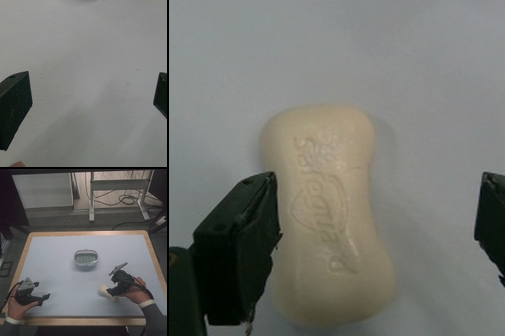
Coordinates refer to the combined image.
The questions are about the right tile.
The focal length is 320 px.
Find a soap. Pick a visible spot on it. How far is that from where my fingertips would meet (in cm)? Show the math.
Where the fingertips would meet: at (375, 194), depth ≈ 11.2 cm
Soap: at (330, 213), depth ≈ 12.3 cm
Ahead = object depth − fingertip depth = 12.3 − 11.2 = 1.1 cm
Right of the fingertips ≈ -1.6 cm
Down from the fingertips ≈ 0.8 cm
Distance = √(ahead² + right² + down²) = √(1.1² + (-1.6)² + 0.8²) = 2.1 cm
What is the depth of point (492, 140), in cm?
16.3
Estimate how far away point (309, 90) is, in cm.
16.7
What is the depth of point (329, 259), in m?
0.120
